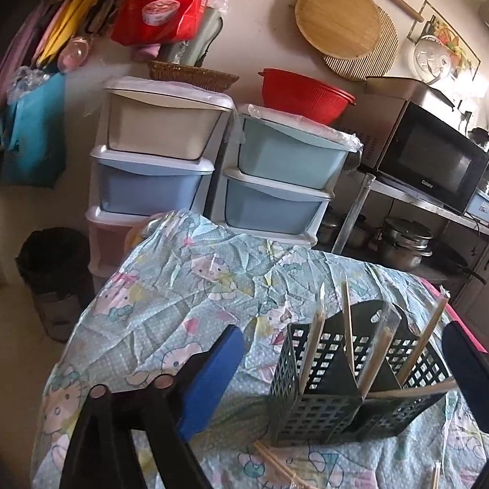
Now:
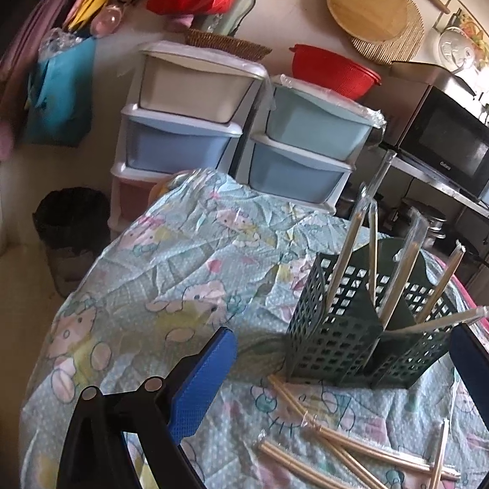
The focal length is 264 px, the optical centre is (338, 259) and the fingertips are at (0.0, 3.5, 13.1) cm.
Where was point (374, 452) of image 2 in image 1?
out of view
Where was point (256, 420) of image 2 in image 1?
[246, 485]
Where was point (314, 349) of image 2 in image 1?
[294, 420]
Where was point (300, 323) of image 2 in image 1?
[281, 385]
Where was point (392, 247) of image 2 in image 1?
[369, 309]
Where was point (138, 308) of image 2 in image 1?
[119, 381]
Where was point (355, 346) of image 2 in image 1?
[336, 414]
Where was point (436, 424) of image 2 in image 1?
[427, 467]
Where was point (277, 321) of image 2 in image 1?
[259, 383]
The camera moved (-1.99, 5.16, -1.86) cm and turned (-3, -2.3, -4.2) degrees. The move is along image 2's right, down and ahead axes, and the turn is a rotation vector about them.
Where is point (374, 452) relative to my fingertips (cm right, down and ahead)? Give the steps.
In image 1: out of view, so can't triangulate
Depth by eye: about 21.1 cm
Right of the camera: about 3.6 cm
Down from the camera: about 19.4 cm
From the fingertips = (right, down, depth) - fingertips = (3.6, 19.4, 21.1) - (0.0, 3.5, 13.1) = (3.6, 15.9, 8.0) cm
Would the fingertips close on that exact spot? no
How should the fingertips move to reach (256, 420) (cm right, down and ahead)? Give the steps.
In image 1: (246, 485)
Lens distortion: too large to triangulate
Depth by eye: about 20.2 cm
Right of the camera: about -7.5 cm
Down from the camera: about 14.8 cm
From the fingertips = (right, down, depth) - fingertips = (-7.5, 14.8, 20.2) - (0.0, 3.5, 13.1) = (-7.5, 11.3, 7.1) cm
Would the fingertips close on that exact spot? no
